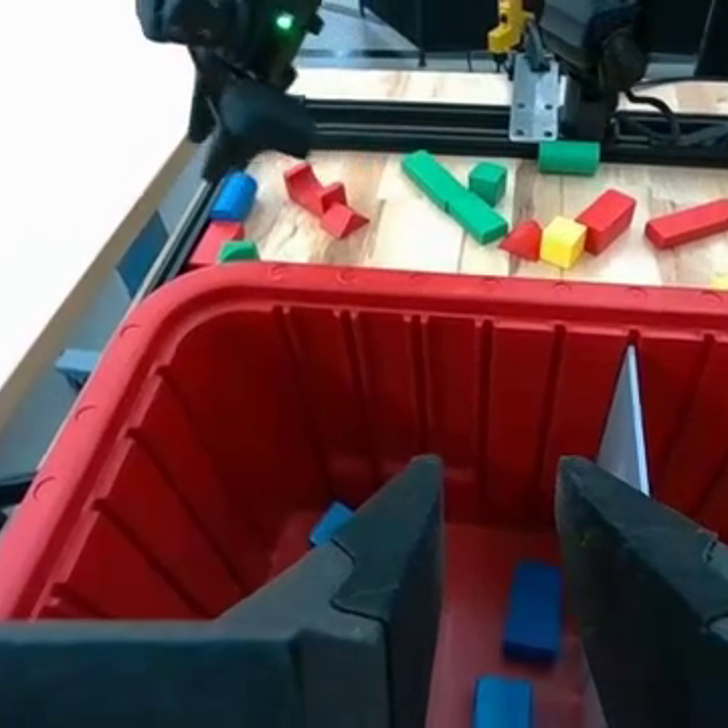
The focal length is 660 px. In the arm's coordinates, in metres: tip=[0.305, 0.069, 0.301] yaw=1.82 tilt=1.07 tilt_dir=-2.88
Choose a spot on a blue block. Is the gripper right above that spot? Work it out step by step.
Blue block: at (530, 633)
Going straight down, the gripper lands: below the image
Gap right in the image ~ 0.031 m
Gap up in the image ~ 0.070 m
Image right, in the arm's axes = (cos(yaw), sin(yaw)) = (cos(1.82), sin(1.82)) = (-0.247, 0.969)
Image up, in the arm's axes = (-sin(yaw), cos(yaw)) = (-0.969, -0.247)
Move = gap right * image right + gap up * image up = 0.031 * (-0.247, 0.969) + 0.070 * (-0.969, -0.247) = (-0.075, 0.013) m
Target = tip + move = (0.305, 0.069) + (-0.075, 0.013) = (0.230, 0.082) m
Length of the move = sqrt((-0.075)**2 + 0.013**2) = 0.076 m
Lined up (within 0.02 m)? 0.076 >= 0.02, so no
